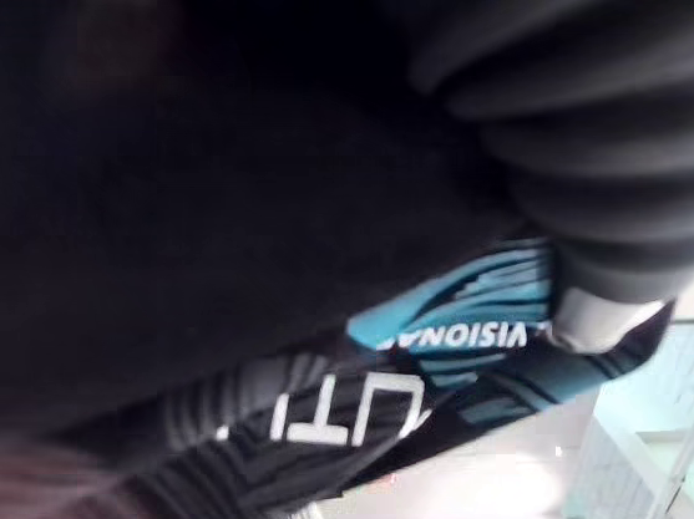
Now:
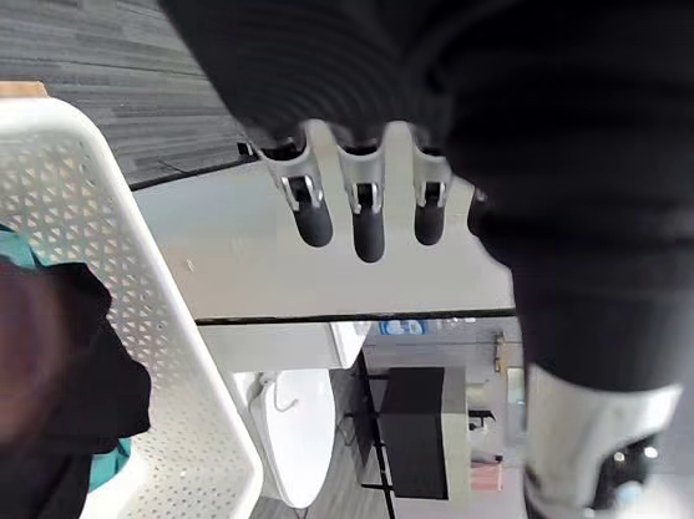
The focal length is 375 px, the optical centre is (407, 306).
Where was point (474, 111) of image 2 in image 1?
on the gripper
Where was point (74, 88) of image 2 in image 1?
out of view
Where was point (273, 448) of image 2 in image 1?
hidden
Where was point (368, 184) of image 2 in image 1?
moved
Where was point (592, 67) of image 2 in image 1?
on the gripper
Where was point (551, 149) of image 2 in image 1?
on the gripper
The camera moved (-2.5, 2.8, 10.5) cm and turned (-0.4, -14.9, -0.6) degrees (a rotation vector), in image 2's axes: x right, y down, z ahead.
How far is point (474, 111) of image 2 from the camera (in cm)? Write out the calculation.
Same point in image 1: it moves with the camera, so can't triangulate
Estimated depth ≈ 4.7 cm
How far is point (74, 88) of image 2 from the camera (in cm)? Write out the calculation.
Same point in image 1: out of view, so can't triangulate
Estimated depth ≈ 81.4 cm
